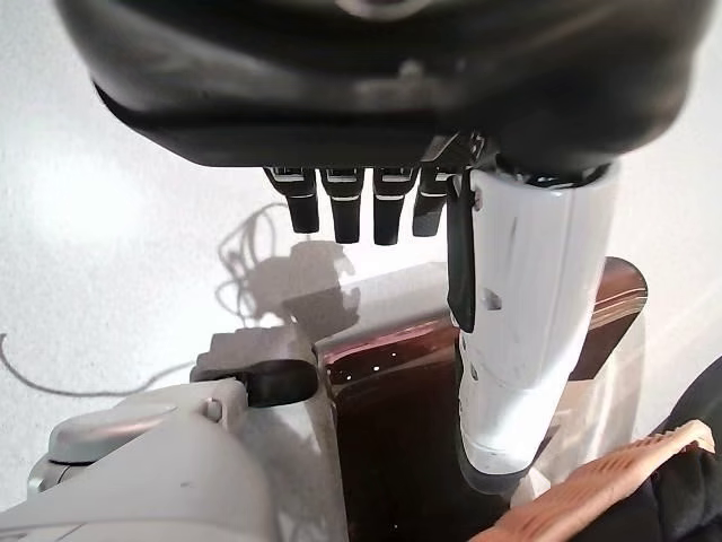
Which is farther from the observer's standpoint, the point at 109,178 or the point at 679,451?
the point at 109,178

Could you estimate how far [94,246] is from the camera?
19.27 inches

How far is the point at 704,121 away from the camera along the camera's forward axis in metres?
0.86

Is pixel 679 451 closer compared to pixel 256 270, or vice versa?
pixel 679 451

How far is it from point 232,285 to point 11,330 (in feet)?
0.88

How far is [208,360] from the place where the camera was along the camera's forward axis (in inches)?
19.61

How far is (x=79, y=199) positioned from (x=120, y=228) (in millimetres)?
66

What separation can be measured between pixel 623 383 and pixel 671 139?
1.853 feet

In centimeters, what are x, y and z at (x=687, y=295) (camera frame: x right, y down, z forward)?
(65.7, 6.1, 75.2)

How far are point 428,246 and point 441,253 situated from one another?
26 millimetres

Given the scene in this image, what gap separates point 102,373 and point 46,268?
15.5 cm

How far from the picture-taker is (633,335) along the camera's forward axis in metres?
0.70

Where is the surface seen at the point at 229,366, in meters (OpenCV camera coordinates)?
(-0.194, 0.139, 0.503)

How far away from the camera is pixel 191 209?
52.9 cm

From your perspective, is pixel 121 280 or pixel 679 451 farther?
pixel 121 280

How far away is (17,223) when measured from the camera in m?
0.47

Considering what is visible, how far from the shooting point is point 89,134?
51.4 cm

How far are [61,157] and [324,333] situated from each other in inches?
17.19

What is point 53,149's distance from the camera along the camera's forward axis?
1.637ft

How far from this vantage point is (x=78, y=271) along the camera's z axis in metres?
0.48

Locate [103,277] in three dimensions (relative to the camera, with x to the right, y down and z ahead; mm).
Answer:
(-356, 15, 486)
